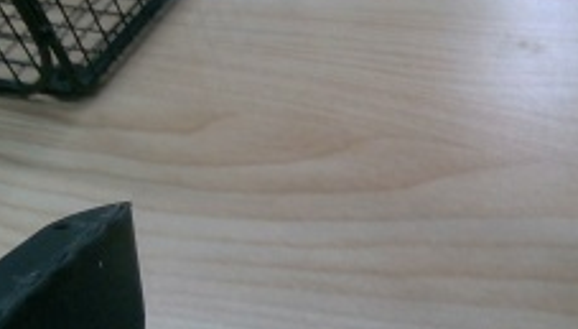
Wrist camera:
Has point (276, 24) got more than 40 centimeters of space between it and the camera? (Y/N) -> N.
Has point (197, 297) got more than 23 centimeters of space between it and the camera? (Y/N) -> N.
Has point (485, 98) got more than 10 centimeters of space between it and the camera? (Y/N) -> Y.
